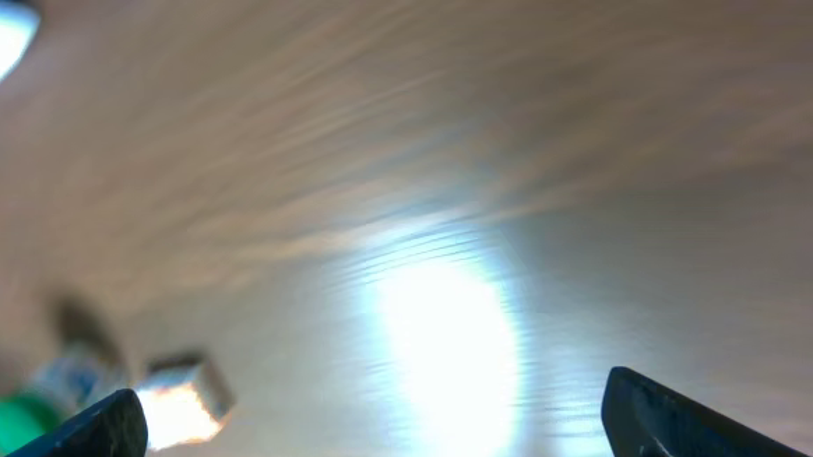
Input: how far ahead along the gripper direction is the green ribbed lid at 20,417
Output: about 182 mm
Input: does the gripper need to shift left to line up with the green ribbed lid at 20,417
Write 1 for yes and 0 for no.
Output: 1
Input: In the wrist camera's image, what's the vertical gap between the green ribbed lid at 20,417 and the gripper's pointing direction?
Output: down by 184 mm
